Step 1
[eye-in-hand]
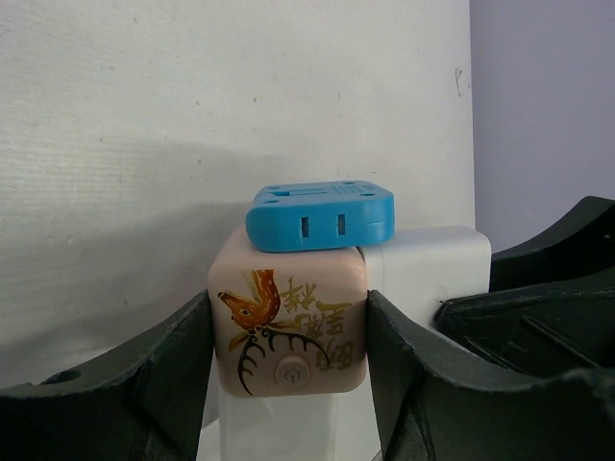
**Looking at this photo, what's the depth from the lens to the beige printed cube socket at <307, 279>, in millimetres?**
About 127 mm from the camera.

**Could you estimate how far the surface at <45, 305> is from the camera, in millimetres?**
Roughly 141 mm.

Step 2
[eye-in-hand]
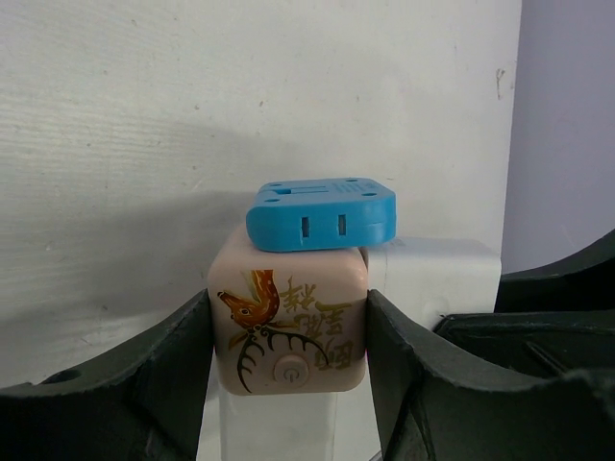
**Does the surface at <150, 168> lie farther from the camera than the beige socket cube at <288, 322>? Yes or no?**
yes

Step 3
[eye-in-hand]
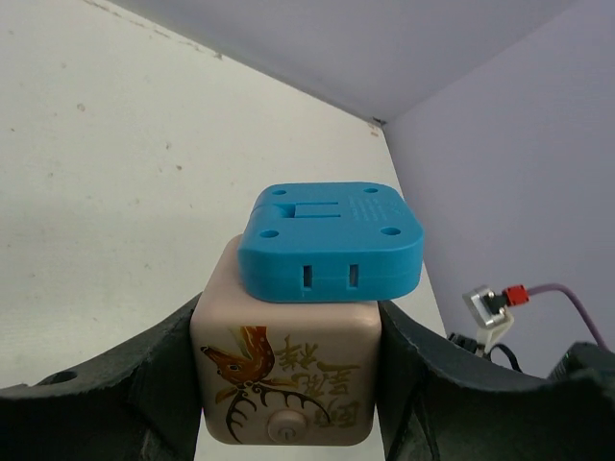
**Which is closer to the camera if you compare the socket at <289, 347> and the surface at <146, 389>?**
The closer one is the surface at <146, 389>.

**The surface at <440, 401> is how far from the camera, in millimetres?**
64 mm.

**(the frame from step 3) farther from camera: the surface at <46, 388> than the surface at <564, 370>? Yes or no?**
no

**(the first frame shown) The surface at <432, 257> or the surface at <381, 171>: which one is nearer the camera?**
The surface at <432, 257>.

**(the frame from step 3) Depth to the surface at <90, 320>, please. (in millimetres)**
Its depth is about 305 mm.

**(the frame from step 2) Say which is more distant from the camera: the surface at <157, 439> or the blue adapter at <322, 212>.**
The blue adapter at <322, 212> is further.

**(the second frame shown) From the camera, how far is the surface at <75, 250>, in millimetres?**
It's roughly 155 mm from the lens.

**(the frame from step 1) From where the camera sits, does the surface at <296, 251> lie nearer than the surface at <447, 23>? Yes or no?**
yes

